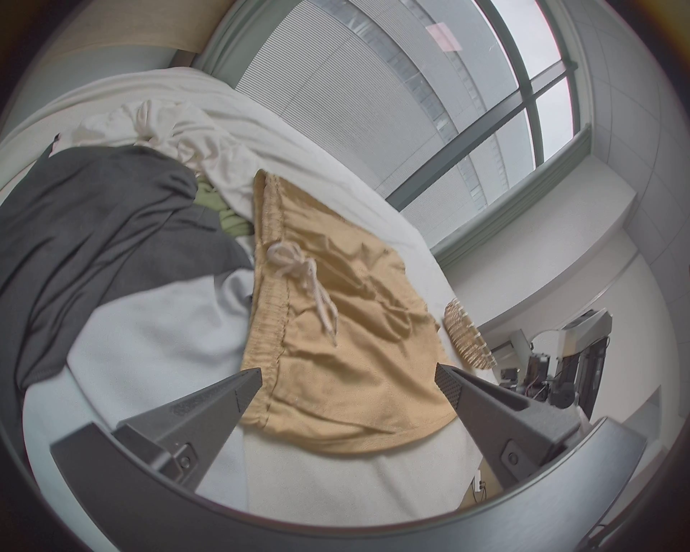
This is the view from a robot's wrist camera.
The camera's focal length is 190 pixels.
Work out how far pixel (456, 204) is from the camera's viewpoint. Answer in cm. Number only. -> 148.3
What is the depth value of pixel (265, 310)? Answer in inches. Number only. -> 6.2
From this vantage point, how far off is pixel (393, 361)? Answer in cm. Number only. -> 25.2
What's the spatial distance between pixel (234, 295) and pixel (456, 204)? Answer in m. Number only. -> 1.872
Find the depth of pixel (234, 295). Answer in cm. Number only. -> 15.0
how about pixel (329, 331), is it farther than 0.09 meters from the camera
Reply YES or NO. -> YES.
